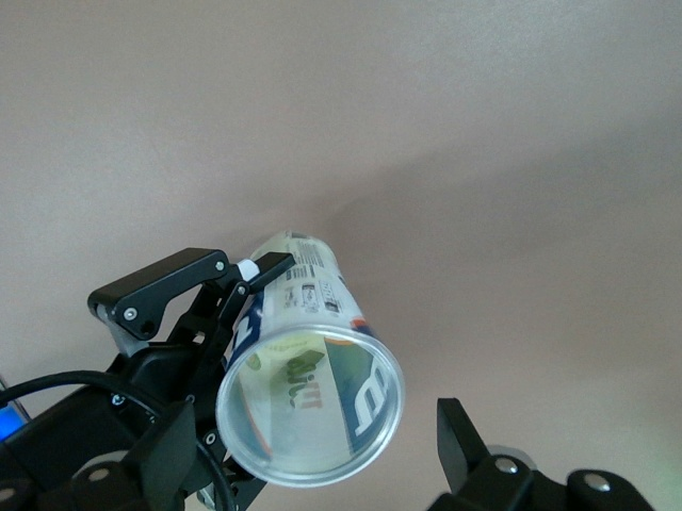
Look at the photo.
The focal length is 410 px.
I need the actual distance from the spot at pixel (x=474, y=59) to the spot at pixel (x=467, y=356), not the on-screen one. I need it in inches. 11.4
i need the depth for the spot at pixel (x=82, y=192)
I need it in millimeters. 407
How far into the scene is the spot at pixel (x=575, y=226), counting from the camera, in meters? 0.385
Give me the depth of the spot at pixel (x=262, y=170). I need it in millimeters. 392
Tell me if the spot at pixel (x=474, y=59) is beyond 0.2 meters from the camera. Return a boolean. True
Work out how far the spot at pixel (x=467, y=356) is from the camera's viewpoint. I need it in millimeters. 440
